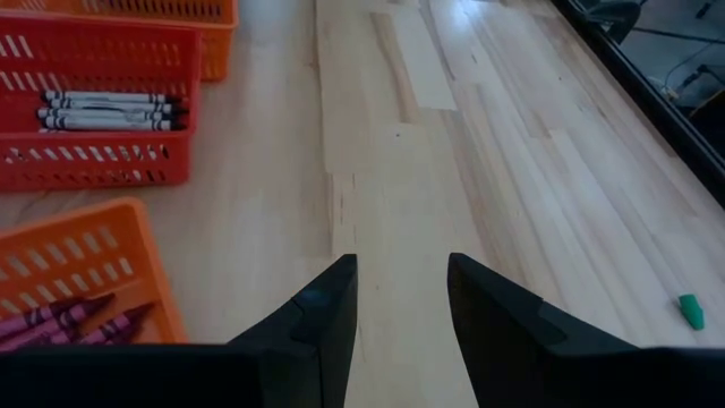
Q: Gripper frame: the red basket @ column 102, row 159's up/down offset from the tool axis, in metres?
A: Up 0.005m.
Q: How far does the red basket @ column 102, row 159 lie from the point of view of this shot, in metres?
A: 0.218m.
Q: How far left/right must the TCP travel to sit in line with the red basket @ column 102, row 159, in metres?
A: Left 0.167m.
